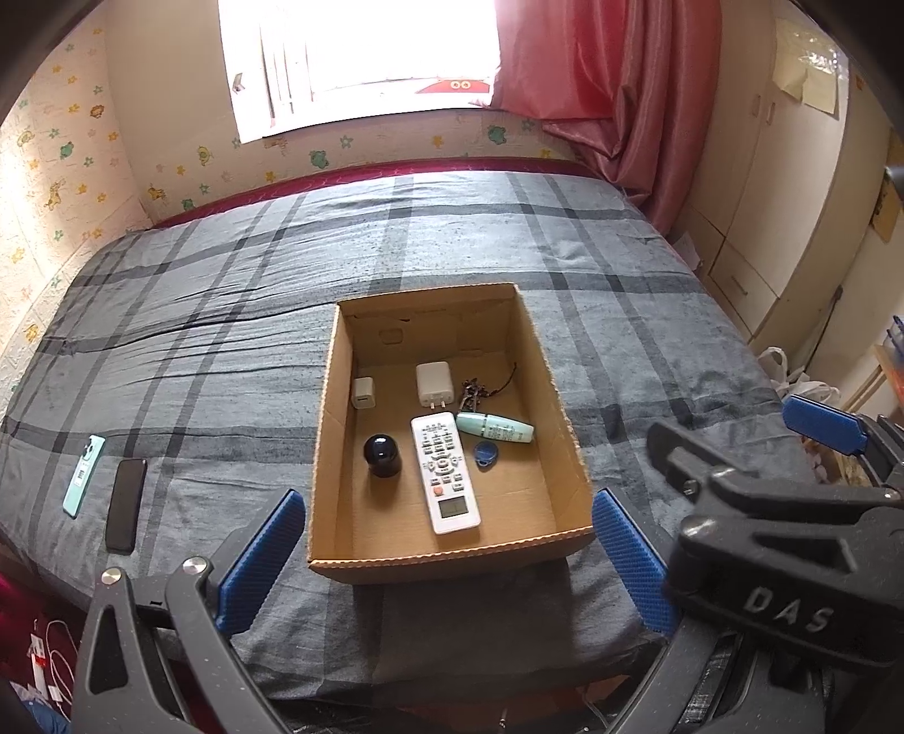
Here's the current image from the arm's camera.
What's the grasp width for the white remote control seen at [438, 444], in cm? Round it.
Approx. 5 centimeters
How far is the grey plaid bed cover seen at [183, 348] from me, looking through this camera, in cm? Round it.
Approx. 53 centimeters
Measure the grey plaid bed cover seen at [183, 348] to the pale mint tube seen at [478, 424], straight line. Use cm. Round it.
Approx. 57 centimeters
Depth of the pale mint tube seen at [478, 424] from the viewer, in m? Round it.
Approx. 0.39 meters
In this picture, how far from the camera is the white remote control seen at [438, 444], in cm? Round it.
Approx. 37 centimeters
